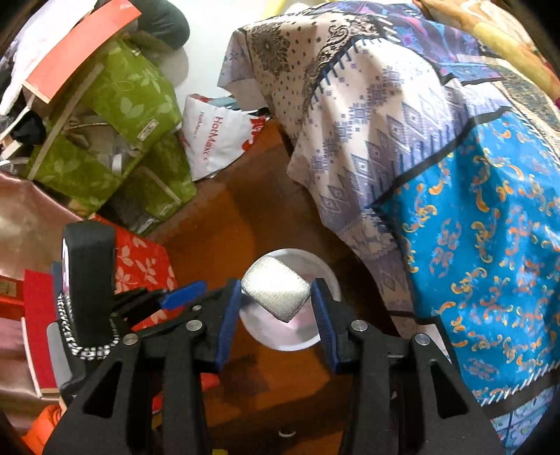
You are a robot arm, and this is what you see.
Input: Farther one, the white plastic bag near (217, 137) or the point at (326, 97)?
Output: the white plastic bag near (217, 137)
Input: So how far away from us is the white bandage roll near (277, 292) in this picture? (in inches) Roughly is fine. Spell it out.
Output: four inches
Input: Would you say the point at (239, 379) sits under 40 inches away from the camera? True or false?
Output: true
Input: need distance the white bandage roll near (277, 292) to the white plastic bag near (217, 137)
(in inches) Roughly is fine. Spell it out.
Output: twenty-eight inches
Input: Between the point at (326, 97) and the point at (385, 80), what's the distance? (in inches) Roughly is fine. Spell it out.
Output: two inches
Input: I'd like the distance from the camera to the point at (175, 380). (in inches) Roughly is fine. Spell it out.
Output: two inches
Input: How far is the point at (217, 264) from me, looking through this camera? (in inches) Roughly is fine. Spell it out.
Output: twenty-six inches
Input: At what distance from the camera does the point at (385, 80) appear? (in inches) Roughly is fine. Spell it out.
Output: five inches
